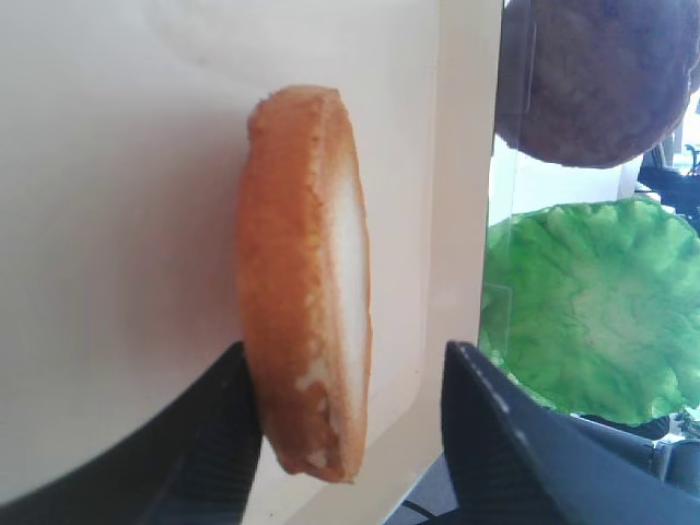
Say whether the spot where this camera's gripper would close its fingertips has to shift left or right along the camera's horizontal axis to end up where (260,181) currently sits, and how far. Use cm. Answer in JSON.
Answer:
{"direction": "left", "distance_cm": 1.7}

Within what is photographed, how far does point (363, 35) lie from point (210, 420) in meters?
0.14

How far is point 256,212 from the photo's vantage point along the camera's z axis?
9.5 cm

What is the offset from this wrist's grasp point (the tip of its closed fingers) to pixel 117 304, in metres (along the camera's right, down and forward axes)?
(-0.057, -0.012, 0.008)

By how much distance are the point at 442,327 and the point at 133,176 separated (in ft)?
0.58

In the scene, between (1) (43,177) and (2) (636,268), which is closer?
(1) (43,177)

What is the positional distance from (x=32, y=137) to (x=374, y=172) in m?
0.12

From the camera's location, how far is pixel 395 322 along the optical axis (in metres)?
0.24

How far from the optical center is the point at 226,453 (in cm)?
9.0

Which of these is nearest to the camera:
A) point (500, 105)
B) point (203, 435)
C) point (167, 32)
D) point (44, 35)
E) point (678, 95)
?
point (203, 435)

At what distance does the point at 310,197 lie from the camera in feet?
0.30

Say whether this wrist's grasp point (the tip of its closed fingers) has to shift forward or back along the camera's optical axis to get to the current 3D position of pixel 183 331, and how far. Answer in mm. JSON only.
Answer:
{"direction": "forward", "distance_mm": 25}

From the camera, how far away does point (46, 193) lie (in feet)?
0.37

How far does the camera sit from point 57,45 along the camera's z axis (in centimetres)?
10.9

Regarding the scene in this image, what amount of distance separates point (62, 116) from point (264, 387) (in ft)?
0.23

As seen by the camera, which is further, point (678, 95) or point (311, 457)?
point (678, 95)

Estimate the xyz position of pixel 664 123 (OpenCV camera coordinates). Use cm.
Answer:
(12.3, -4.6, 21.3)

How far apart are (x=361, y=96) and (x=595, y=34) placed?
107mm

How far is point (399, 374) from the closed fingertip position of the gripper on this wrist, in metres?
0.14

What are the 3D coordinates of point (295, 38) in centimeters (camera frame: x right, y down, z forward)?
(-1.7, -6.0, 16.1)

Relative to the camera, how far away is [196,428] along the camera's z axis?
0.263ft

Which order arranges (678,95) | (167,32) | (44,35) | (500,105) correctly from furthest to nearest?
(500,105) → (678,95) → (167,32) → (44,35)

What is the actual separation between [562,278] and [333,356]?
212mm

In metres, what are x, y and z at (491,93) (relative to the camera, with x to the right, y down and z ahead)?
(0.059, -0.062, 0.228)

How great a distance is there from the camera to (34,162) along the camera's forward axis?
0.11 metres

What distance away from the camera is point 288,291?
0.09 metres

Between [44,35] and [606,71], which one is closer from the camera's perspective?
[44,35]
